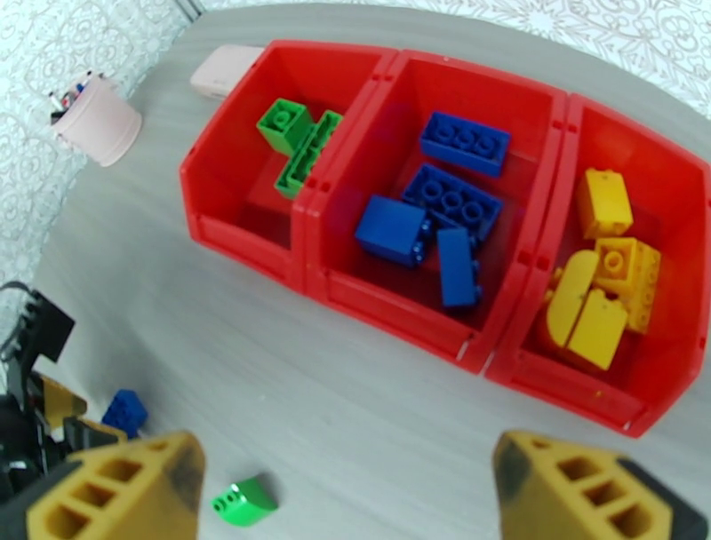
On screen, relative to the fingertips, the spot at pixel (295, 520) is lower.
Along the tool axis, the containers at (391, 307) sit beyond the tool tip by 121 mm.
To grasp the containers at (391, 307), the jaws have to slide right.
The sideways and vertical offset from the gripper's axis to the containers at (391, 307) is 20 mm to the right and 30 mm down.
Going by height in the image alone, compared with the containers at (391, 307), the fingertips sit lower.
